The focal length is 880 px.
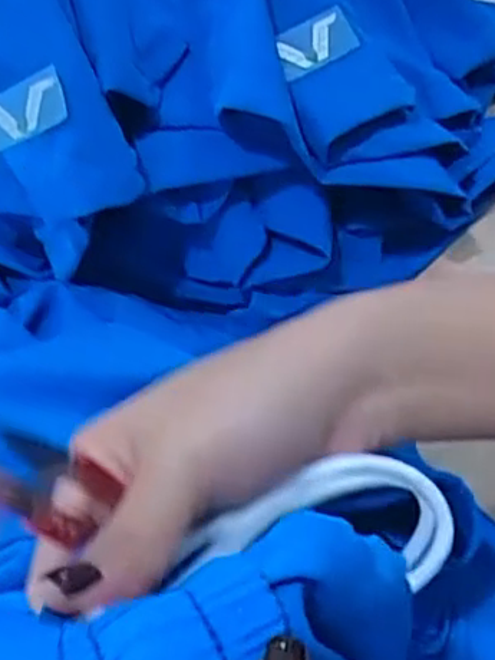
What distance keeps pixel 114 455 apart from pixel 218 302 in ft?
0.736

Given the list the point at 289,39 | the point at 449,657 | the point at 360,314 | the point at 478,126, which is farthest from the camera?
the point at 478,126

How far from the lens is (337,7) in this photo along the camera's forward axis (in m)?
0.455

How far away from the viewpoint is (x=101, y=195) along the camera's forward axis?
1.330 ft

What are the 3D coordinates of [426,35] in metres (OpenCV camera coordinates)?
(0.100, -0.164, 0.489)

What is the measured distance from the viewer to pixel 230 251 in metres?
0.475

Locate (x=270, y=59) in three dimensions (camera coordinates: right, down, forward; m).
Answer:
(0.011, -0.131, 0.426)

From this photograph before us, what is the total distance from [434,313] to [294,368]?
0.049 m

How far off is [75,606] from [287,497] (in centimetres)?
7.7

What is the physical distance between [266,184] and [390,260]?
9.3cm

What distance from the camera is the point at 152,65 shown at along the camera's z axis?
0.441m

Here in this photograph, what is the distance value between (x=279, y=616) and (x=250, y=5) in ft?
1.141

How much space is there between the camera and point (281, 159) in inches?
17.47

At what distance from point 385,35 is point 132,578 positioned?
0.345 meters

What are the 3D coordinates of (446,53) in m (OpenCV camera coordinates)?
(0.112, -0.155, 0.494)

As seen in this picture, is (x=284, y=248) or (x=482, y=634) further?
(x=284, y=248)

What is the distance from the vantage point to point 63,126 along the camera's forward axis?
0.394 m

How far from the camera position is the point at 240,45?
43.7 cm

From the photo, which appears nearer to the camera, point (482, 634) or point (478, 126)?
point (482, 634)

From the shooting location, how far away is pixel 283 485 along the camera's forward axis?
0.275 m

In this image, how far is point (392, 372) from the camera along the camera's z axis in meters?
0.284

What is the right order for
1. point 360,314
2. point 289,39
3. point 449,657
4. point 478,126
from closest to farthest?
point 360,314, point 449,657, point 289,39, point 478,126

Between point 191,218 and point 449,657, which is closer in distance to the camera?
point 449,657
